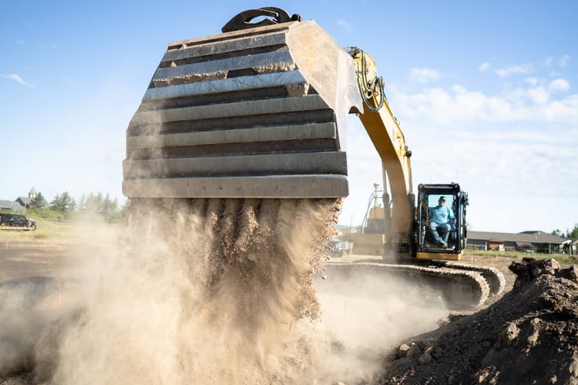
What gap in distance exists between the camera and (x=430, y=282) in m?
8.99

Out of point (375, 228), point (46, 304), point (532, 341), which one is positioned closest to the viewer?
point (532, 341)

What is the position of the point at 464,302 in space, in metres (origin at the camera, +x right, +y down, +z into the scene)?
(3.34, 2.09, 8.76)

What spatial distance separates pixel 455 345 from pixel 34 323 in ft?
15.8

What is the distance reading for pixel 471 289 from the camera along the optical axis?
28.4 ft

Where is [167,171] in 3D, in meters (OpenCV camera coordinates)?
(-1.05, -0.18, 3.93)

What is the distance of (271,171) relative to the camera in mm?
3495

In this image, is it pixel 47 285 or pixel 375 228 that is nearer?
pixel 47 285

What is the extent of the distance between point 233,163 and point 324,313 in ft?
14.6

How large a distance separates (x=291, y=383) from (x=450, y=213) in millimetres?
5911

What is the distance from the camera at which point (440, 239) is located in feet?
29.0

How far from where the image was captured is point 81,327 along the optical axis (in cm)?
399

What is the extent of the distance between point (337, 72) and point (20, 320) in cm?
502

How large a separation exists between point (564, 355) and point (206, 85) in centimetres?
335

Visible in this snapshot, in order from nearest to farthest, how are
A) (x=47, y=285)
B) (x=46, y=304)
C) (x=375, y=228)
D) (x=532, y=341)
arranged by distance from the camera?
1. (x=532, y=341)
2. (x=46, y=304)
3. (x=47, y=285)
4. (x=375, y=228)

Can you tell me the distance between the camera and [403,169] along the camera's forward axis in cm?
823

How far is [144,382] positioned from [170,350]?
11.8 inches

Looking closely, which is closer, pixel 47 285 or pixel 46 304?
pixel 46 304

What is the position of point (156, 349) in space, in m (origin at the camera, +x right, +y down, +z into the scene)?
(-1.07, 1.27, 3.71)

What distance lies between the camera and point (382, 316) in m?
7.70

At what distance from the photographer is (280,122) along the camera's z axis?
11.6ft

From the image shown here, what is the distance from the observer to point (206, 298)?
3758mm
